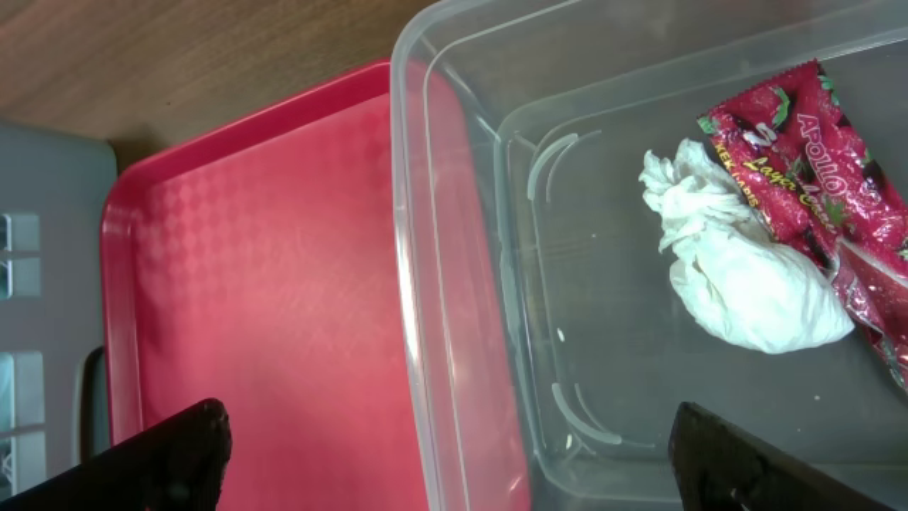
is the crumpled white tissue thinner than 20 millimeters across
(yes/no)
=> No.
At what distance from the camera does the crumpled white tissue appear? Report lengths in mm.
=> Depth: 159 millimeters.
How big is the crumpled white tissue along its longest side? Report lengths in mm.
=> It's 87 millimeters long.
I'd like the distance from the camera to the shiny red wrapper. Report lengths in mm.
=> 174 millimeters, roughly.
